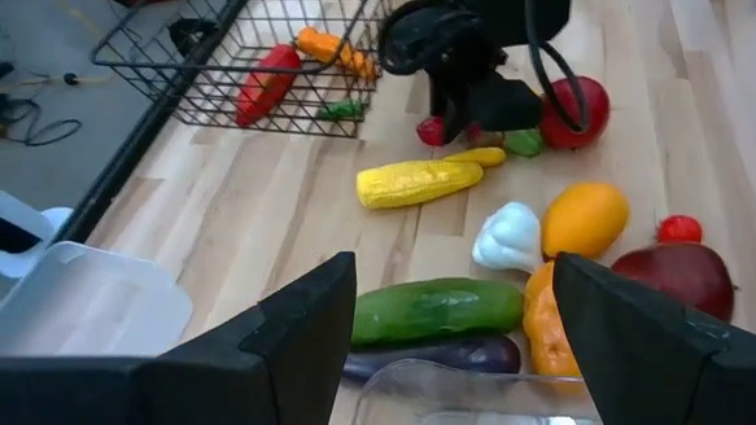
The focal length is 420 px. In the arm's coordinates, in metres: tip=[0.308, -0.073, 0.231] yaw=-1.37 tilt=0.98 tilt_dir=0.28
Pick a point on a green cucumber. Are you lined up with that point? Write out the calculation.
Green cucumber: at (433, 309)
Spot straight below the gripper: (472, 416)
Offset right in the image ≈ -0.024 m
Offset up in the image ≈ 0.068 m
Image right, in the arm's axes = (cos(yaw), sin(yaw)) = (cos(-1.37), sin(-1.37)) = (0.199, -0.980)
Image up, in the arm's axes = (-sin(yaw), cos(yaw)) = (0.980, 0.199)
Move = offset right · image right + offset up · image up = -0.024 · (0.199, -0.980) + 0.068 · (0.980, 0.199) = (0.062, 0.037) m
Target = tip + move = (0.308, -0.073) + (0.062, 0.037) = (0.370, -0.036) m
Distance to move = √(0.062² + 0.037²) = 0.072 m
Lined up (within 0.02 m)? 0.072 ≥ 0.02, so no
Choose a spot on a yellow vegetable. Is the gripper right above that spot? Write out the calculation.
Yellow vegetable: at (402, 184)
Spot straight below the gripper: (472, 416)
Offset right in the image ≈ -0.051 m
Offset up in the image ≈ 0.188 m
Image right, in the arm's axes = (cos(yaw), sin(yaw)) = (cos(-1.37), sin(-1.37)) = (0.199, -0.980)
Image up, in the arm's axes = (-sin(yaw), cos(yaw)) = (0.980, 0.199)
Move = offset right · image right + offset up · image up = -0.051 · (0.199, -0.980) + 0.188 · (0.980, 0.199) = (0.174, 0.087) m
Target = tip + move = (0.308, -0.073) + (0.174, 0.087) = (0.482, 0.014) m
Distance to move = √(0.174² + 0.087²) = 0.195 m
Lined up (within 0.02 m)? 0.195 ≥ 0.02, so no
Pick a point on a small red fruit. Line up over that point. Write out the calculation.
Small red fruit: at (678, 229)
Spot straight below the gripper: (472, 416)
Offset right in the image ≈ 0.172 m
Offset up in the image ≈ 0.124 m
Image right, in the arm's axes = (cos(yaw), sin(yaw)) = (cos(-1.37), sin(-1.37)) = (0.199, -0.980)
Image up, in the arm's axes = (-sin(yaw), cos(yaw)) = (0.980, 0.199)
Move = offset right · image right + offset up · image up = 0.172 · (0.199, -0.980) + 0.124 · (0.980, 0.199) = (0.156, -0.144) m
Target = tip + move = (0.308, -0.073) + (0.156, -0.144) = (0.464, -0.217) m
Distance to move = √(0.156² + (-0.144)²) = 0.212 m
Lined up already (within 0.02 m)? 0.212 ≥ 0.02, so no
